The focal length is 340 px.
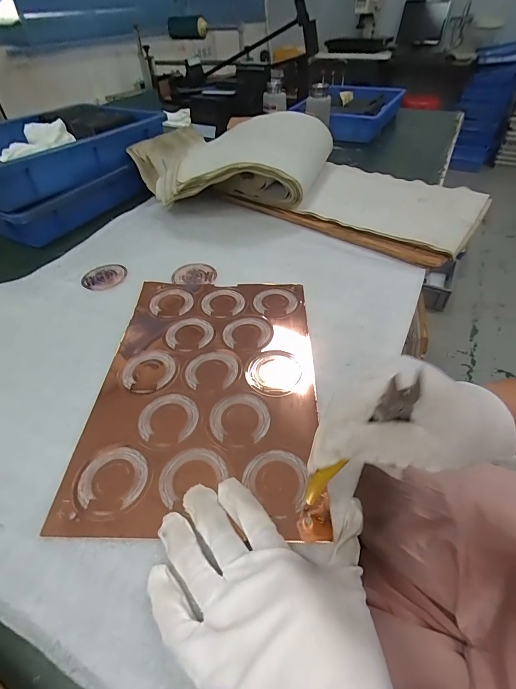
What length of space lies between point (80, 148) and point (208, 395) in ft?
1.494

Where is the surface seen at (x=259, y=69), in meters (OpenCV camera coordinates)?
(0.003, -0.687, 0.860)

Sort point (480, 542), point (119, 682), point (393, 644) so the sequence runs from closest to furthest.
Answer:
point (119, 682), point (393, 644), point (480, 542)

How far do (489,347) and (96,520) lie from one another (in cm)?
151.7

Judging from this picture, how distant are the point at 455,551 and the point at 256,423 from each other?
0.918 feet

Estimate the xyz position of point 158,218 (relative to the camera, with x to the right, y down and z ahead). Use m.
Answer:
(-0.166, -0.210, 0.574)

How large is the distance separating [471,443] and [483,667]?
27.1 cm

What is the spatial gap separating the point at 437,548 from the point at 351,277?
0.334 metres

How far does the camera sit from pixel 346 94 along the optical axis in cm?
90.6

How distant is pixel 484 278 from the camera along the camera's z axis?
162.1cm

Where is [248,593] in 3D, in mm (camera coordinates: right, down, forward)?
(-5, 142, 197)

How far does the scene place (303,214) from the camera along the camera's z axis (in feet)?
1.818

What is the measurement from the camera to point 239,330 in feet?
1.280

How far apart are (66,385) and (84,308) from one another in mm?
122

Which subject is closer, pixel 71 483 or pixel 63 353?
pixel 71 483

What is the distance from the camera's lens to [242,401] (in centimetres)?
32.3

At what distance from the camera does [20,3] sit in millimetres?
1410

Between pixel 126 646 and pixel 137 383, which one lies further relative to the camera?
pixel 137 383

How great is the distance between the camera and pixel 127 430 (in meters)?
0.303

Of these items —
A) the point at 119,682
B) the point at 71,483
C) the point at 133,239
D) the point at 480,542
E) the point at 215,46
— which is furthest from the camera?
the point at 215,46

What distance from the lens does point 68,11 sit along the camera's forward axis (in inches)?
59.38

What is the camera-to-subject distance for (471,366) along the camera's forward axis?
129.1 centimetres

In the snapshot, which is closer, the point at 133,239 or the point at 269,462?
the point at 269,462
